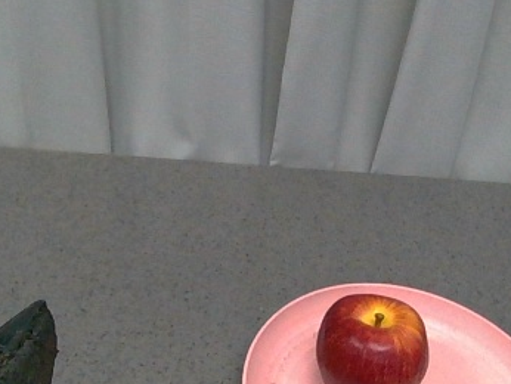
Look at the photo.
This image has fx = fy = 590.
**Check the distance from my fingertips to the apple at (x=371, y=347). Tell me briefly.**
Something like 30.8 cm.

